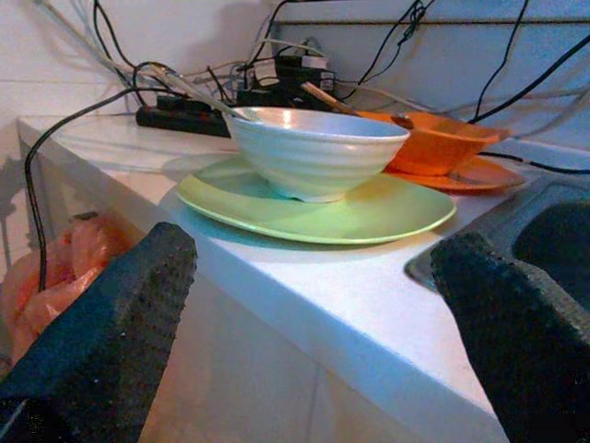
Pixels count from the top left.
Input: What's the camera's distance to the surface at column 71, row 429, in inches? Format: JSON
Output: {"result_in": 2.1}
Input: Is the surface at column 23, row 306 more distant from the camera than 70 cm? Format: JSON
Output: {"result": false}
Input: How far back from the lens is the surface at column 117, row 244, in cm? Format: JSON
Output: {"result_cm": 38.1}
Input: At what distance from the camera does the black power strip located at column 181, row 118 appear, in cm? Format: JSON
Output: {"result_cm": 57.9}
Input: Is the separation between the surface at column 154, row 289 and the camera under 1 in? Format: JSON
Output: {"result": false}
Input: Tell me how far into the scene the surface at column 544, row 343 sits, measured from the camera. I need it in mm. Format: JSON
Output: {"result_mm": 63}
